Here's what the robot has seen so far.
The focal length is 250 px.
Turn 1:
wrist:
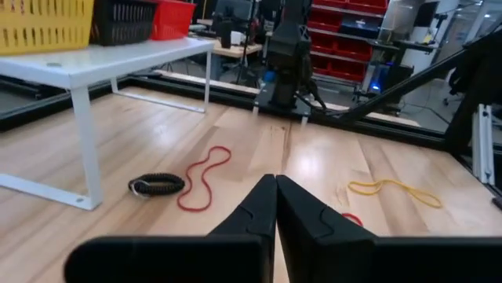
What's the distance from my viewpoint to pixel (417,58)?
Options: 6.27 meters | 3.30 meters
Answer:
3.30 meters
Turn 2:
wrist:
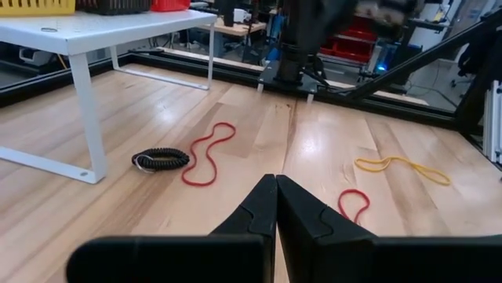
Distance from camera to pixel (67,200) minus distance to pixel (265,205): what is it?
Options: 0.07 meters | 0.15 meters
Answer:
0.15 meters
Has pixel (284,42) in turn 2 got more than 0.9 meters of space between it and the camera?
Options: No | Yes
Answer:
No
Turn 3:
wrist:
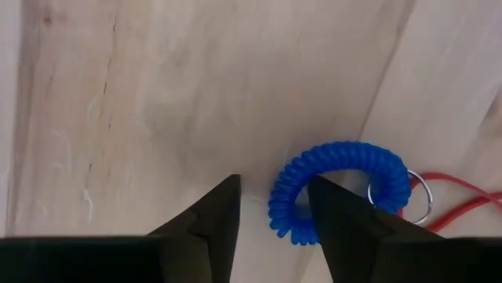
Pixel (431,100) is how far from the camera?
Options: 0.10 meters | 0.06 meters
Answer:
0.10 meters
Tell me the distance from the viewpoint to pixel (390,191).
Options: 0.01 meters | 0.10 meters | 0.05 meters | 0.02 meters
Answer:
0.10 meters
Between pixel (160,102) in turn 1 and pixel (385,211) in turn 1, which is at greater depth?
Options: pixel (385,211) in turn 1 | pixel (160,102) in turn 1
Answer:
pixel (160,102) in turn 1
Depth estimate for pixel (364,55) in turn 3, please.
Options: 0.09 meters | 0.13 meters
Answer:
0.09 meters
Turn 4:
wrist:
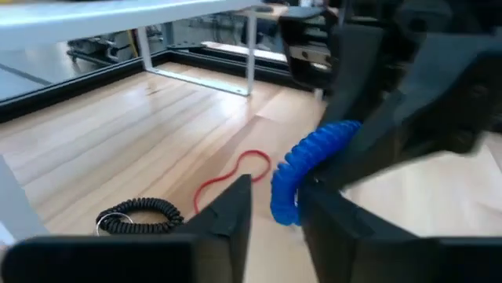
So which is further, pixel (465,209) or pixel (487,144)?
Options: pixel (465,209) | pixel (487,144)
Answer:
pixel (487,144)
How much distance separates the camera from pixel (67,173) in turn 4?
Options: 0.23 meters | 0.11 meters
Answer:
0.23 meters
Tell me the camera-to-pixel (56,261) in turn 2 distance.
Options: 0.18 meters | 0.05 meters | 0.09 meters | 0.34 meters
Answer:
0.18 meters
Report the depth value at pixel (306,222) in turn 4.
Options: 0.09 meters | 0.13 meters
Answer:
0.09 meters
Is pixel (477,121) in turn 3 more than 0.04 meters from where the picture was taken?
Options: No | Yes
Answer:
Yes
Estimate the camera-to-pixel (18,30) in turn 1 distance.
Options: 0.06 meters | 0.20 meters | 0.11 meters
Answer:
0.20 meters
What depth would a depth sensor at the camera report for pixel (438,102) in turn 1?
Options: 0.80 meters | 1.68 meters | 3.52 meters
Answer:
3.52 meters
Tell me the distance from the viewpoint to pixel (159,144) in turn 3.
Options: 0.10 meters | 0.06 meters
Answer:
0.10 meters
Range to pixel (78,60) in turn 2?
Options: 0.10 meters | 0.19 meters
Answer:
0.19 meters
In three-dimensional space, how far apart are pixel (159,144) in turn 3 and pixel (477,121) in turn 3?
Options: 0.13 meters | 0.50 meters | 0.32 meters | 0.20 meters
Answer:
0.13 meters
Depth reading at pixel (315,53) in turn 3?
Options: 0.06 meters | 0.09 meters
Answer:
0.09 meters
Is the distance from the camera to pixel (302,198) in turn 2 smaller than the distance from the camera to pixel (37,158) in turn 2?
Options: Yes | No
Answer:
Yes
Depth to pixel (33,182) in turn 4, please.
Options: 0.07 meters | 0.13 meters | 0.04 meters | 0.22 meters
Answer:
0.22 meters
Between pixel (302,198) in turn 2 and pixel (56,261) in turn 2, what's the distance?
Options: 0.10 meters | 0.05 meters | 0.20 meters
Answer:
0.20 meters
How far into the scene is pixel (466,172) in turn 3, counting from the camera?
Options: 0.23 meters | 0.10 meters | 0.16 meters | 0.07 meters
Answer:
0.10 meters
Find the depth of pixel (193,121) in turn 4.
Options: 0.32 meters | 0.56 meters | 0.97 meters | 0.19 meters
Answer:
0.32 meters
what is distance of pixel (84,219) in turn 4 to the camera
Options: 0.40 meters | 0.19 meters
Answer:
0.19 meters
